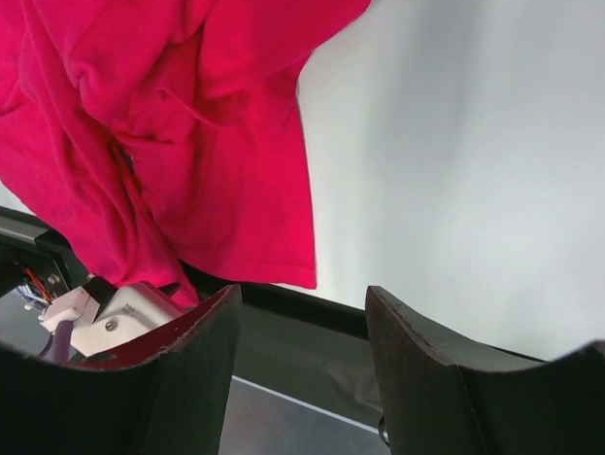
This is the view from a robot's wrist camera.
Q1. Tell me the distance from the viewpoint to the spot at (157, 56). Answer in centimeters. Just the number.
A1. 21.6

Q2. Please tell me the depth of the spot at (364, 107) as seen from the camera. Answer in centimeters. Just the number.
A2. 23.8

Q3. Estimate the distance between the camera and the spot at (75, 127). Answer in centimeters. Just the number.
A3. 27.2

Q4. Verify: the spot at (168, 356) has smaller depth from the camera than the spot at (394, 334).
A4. Yes

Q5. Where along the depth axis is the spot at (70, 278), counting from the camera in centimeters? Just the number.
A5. 51.1

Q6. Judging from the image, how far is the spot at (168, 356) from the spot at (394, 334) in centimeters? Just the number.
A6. 6.2

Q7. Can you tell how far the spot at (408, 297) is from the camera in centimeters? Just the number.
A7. 30.8

